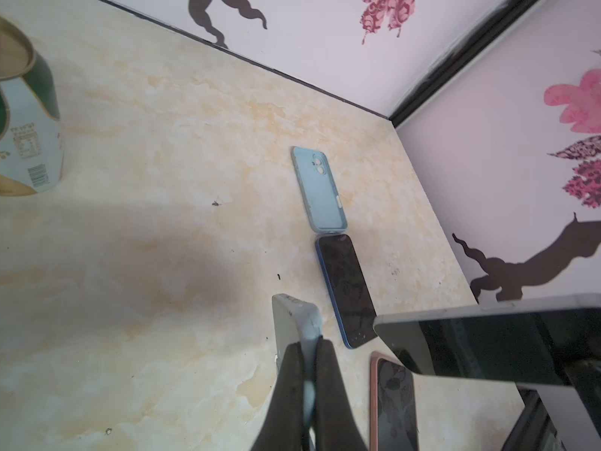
(1) What's the spatial distance between the pale blue phone case at (322,201) and the dark phone at (395,436)? Round it.
Solution: About 31 cm.
(2) Length of the pale blue phone case (longest side)? Round it.
Solution: Roughly 15 cm at its longest.
(3) Who is nearer to the camera, the dark phone at (395,436) or the pale blue phone case?
Solution: The dark phone, it seems.
